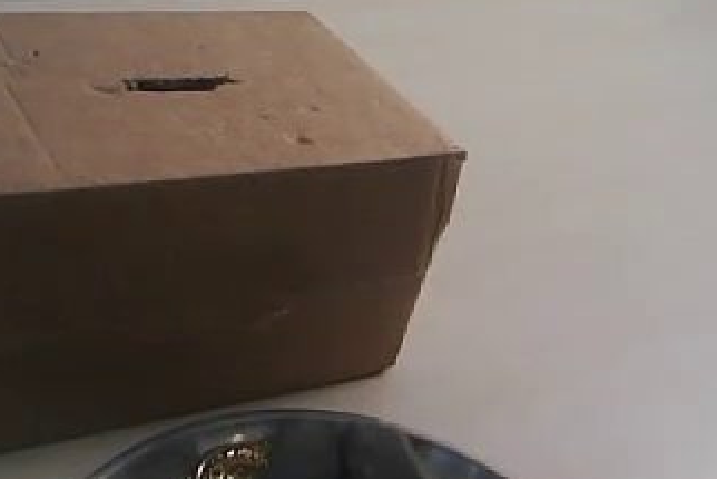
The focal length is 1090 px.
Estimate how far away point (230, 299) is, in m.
0.387
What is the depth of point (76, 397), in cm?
37.6
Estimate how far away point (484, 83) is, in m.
0.763
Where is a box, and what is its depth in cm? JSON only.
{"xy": [112, 219], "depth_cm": 34.3}
